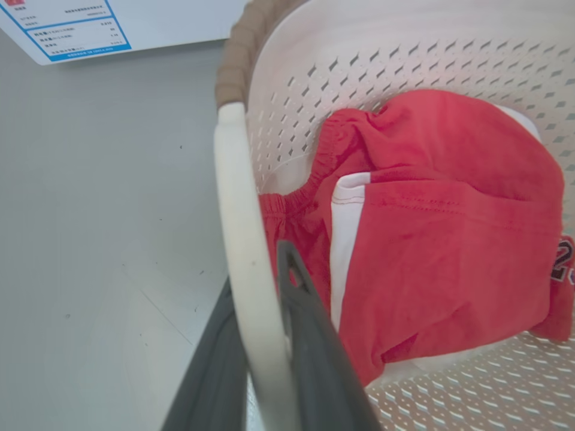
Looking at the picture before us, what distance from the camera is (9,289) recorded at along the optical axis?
0.195 m

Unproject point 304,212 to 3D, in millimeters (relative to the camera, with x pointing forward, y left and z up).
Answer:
(194, -11, 2)

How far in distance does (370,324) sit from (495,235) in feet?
0.279

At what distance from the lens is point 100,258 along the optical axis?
208 mm

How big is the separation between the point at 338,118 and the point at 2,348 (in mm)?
277

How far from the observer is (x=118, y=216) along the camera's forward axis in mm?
213

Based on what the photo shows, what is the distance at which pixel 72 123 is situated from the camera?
0.214 m

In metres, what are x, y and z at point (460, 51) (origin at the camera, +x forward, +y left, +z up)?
(0.172, -0.102, 0.097)

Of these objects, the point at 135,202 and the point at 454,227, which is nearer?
the point at 454,227

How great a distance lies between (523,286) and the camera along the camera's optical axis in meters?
0.176

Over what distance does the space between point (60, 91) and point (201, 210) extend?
146 millimetres

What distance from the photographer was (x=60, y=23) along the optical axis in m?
0.180

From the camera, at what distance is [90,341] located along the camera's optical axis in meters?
0.201

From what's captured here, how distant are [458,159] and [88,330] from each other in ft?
0.901

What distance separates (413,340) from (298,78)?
15.8cm

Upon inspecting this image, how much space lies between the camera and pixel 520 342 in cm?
21.7

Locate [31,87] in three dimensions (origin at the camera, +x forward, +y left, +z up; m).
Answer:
(0.211, 0.201, 0.101)

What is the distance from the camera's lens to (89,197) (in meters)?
0.211

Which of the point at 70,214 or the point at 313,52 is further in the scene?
the point at 70,214

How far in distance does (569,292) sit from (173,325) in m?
0.275
